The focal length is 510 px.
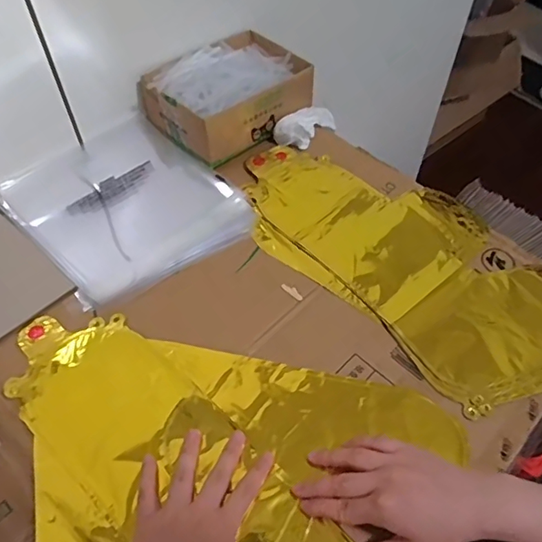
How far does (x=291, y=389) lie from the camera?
0.476m

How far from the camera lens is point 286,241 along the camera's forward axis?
584mm

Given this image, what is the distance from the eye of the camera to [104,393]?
0.467 m

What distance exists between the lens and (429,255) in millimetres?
574

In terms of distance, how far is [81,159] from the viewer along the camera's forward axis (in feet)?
2.203

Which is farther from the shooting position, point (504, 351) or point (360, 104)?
point (360, 104)

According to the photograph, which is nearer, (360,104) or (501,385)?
(501,385)

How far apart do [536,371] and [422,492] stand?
0.209m

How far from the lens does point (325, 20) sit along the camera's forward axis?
1.441 meters

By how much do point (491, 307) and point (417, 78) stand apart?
1.102 meters

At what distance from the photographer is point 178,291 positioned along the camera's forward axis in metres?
0.546

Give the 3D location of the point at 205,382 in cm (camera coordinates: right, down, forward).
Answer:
(-6.2, 10.6, 47.8)

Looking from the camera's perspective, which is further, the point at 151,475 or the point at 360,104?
the point at 360,104

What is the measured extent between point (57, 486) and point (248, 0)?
4.595 ft

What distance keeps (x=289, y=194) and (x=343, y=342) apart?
0.676ft

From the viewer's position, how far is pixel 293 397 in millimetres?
472

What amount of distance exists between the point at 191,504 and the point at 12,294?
0.363 meters

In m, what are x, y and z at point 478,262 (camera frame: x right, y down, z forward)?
(0.239, -0.009, 0.577)

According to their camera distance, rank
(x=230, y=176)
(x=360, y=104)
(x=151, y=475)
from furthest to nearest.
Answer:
(x=360, y=104) > (x=230, y=176) > (x=151, y=475)

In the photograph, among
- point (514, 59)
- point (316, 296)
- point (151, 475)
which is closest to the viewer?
point (151, 475)

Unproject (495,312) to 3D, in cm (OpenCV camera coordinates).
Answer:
(24.0, 4.5, 53.0)

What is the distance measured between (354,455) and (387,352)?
0.120 metres

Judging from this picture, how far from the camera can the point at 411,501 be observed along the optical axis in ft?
1.204
